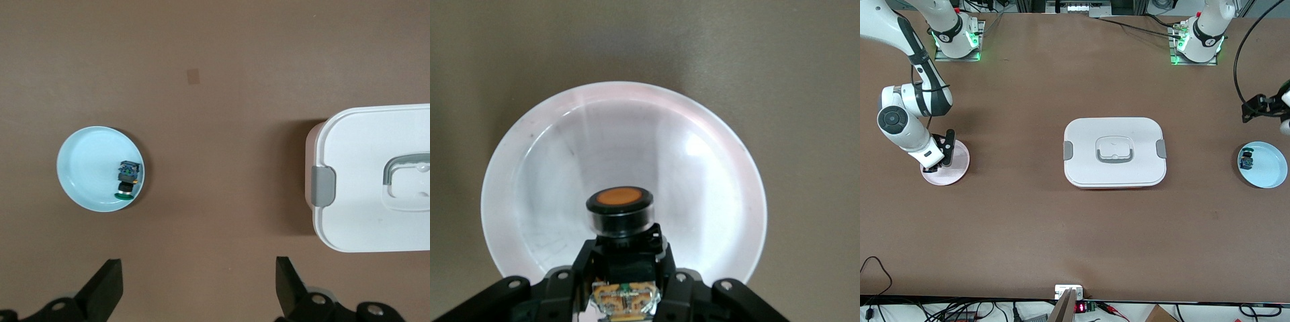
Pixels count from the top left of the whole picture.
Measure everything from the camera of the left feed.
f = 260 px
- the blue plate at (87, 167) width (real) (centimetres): 18
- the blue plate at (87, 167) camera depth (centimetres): 56
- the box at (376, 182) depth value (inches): 16
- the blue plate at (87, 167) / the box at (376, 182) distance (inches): 22
